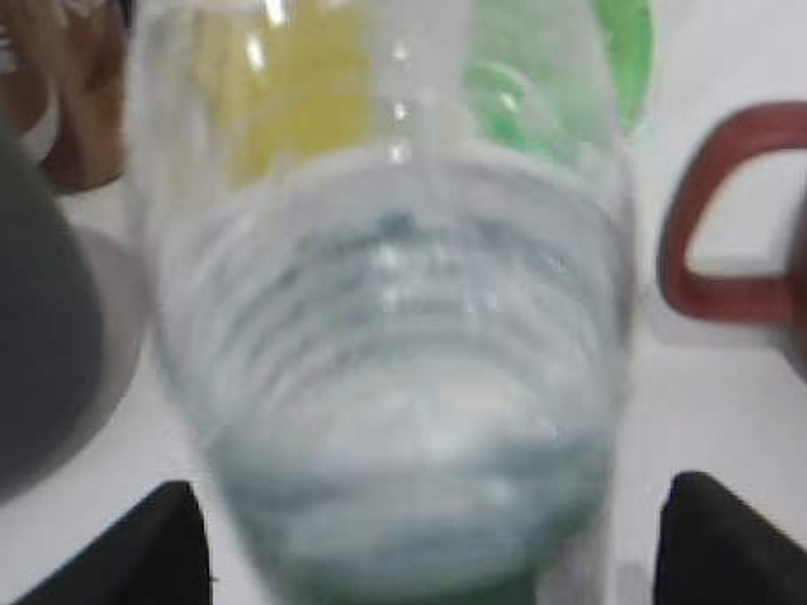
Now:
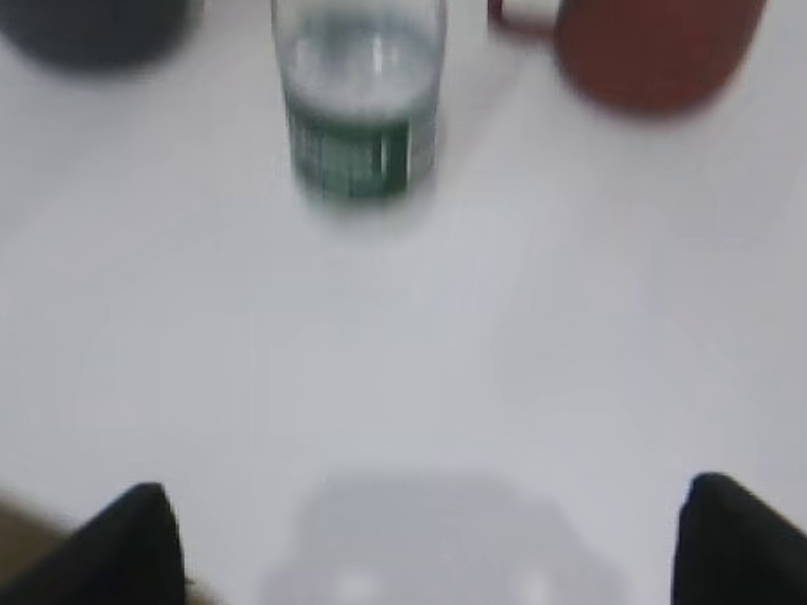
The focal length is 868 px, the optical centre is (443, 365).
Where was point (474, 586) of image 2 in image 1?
out of view
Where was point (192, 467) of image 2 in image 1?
out of view
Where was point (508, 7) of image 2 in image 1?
[667, 247]
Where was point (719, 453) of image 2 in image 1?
out of view
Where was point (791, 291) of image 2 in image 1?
out of view
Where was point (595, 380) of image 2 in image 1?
out of view
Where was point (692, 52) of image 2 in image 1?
out of view
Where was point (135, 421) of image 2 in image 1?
out of view
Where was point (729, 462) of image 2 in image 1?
out of view
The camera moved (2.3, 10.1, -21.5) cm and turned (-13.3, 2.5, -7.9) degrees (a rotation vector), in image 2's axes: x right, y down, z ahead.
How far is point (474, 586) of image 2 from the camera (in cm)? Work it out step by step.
Same point in image 1: out of view, so can't triangulate
Depth by eye ~ 29.6 cm
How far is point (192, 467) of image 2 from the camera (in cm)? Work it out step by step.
Same point in image 1: out of view, so can't triangulate
Depth by eye ~ 31.2 cm
